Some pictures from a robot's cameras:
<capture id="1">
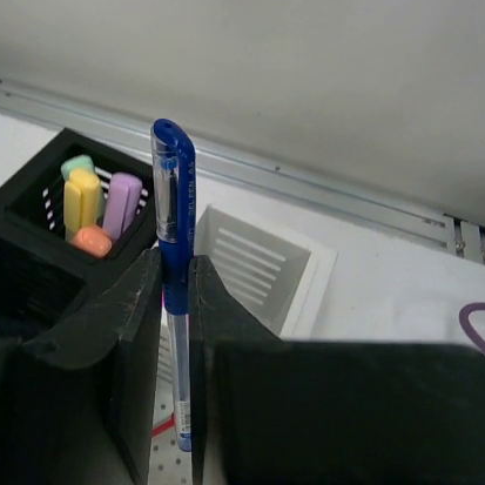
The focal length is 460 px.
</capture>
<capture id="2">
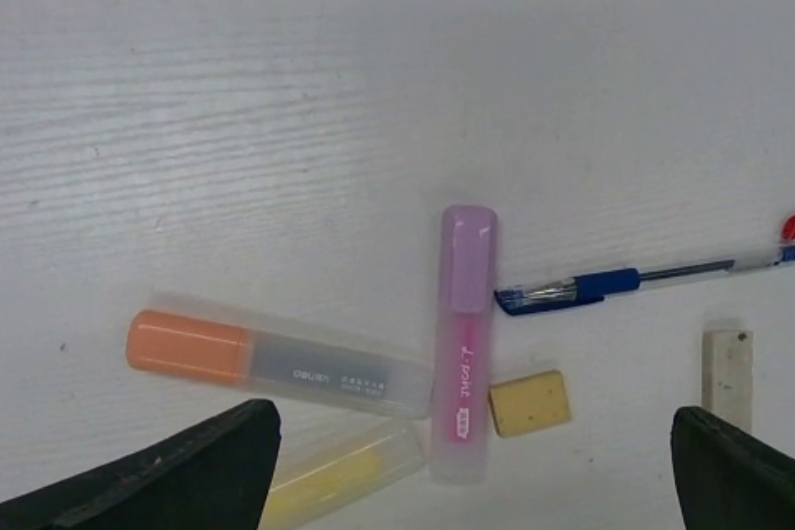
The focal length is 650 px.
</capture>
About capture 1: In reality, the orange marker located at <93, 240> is 22 mm wide.
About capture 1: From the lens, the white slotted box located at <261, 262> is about 323 mm away.
